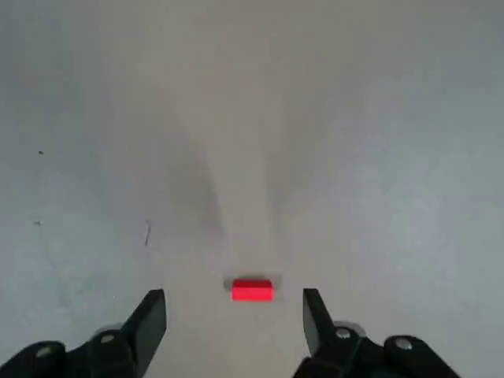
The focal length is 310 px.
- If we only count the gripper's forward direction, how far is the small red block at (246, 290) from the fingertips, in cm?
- 7.6cm
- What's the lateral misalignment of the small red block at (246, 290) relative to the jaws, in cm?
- right by 0.3cm
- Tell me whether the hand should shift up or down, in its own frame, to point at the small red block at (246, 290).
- down
